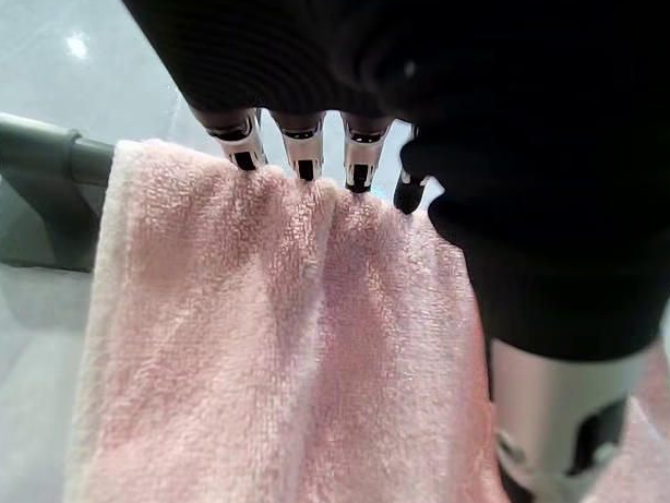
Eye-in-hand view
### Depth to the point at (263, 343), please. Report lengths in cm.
about 13.3cm

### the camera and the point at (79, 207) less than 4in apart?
no

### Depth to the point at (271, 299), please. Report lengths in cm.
about 13.8cm

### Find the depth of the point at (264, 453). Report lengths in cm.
about 12.1cm

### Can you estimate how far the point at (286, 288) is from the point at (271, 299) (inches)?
about 0.3in

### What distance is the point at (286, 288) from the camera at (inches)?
about 5.5in

